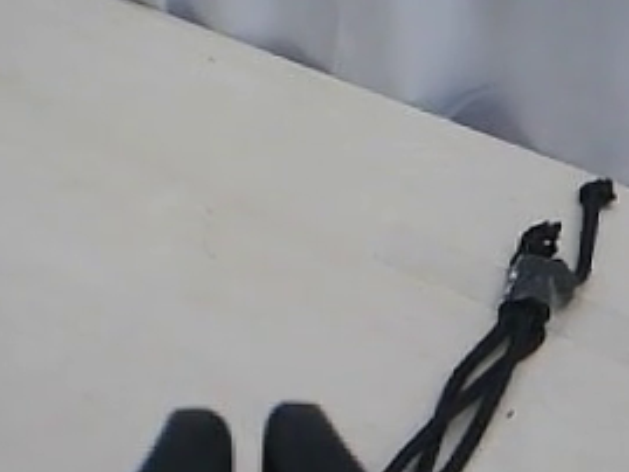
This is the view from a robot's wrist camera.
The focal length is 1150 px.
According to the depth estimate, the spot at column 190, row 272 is 57.3 centimetres from the camera.
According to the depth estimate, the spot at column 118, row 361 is 52.5 centimetres from the camera.
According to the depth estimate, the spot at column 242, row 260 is 58.3 centimetres from the camera.
